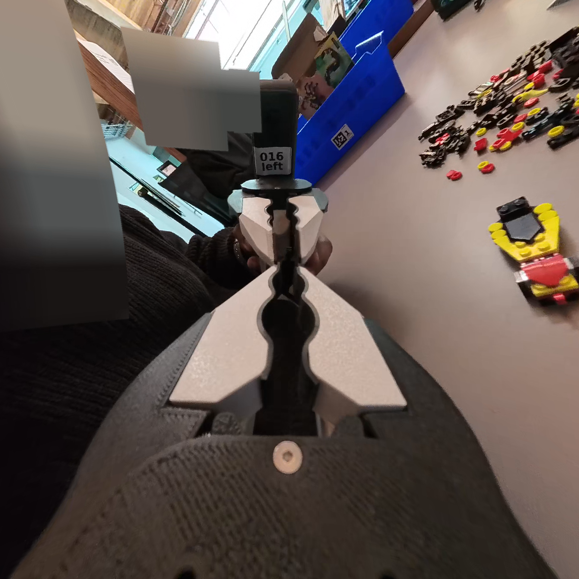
<question>Please report the distance between the lens and the surface at <279, 138>. Report lengths in centimeters. Round it.</question>
<answer>24 cm</answer>
<question>Taking the surface at <367, 350> as the closer one, how much farther is the surface at <539, 525> in centimeters? Round it.</question>
<answer>2 cm</answer>
<question>what depth is the blue bin at pixel <354, 112> at
Report lengths in centimeters. Round it.</question>
<answer>48 cm</answer>
<question>Guess how far the surface at <369, 77> is from the lens. Report lengths in centimeters. Round it.</question>
<answer>44 cm</answer>
